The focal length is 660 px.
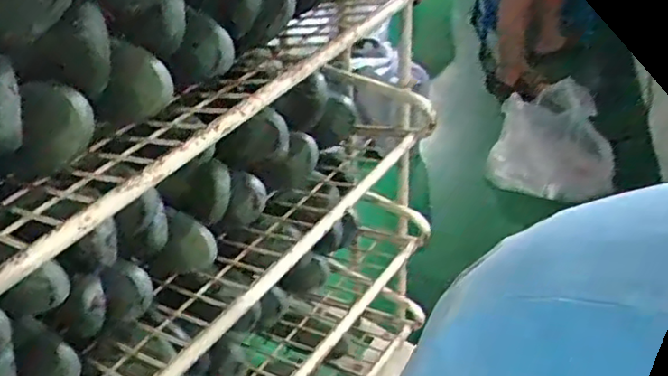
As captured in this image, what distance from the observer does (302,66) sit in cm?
65.5

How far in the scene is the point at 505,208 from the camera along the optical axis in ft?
5.920

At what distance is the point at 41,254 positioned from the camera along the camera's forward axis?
1.521 ft

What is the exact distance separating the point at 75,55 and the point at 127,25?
77 millimetres

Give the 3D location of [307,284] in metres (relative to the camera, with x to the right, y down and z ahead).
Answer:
(-0.042, 0.152, 1.044)

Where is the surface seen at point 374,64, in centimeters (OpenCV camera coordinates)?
(12.6, -38.5, 206.7)

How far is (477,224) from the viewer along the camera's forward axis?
5.997 ft

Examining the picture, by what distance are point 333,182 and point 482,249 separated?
1038 millimetres

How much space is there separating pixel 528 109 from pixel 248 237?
125.8 centimetres

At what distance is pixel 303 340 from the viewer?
3.069ft

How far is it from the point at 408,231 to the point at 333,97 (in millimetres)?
279

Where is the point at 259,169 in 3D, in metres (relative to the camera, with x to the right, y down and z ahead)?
(-0.091, -0.023, 0.807)

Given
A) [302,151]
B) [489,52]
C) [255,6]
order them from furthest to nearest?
[489,52], [302,151], [255,6]

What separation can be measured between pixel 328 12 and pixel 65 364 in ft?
1.655

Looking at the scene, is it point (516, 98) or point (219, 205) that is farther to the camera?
point (516, 98)

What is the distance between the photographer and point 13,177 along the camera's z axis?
59.5cm

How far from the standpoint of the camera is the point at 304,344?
3.055 ft

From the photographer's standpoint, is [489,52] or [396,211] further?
[489,52]

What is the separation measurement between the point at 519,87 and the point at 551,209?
44.1 cm

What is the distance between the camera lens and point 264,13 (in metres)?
0.729

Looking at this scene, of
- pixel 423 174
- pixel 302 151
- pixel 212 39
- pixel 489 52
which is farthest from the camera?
pixel 489 52

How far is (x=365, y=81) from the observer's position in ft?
2.994

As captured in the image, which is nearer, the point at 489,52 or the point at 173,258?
the point at 173,258
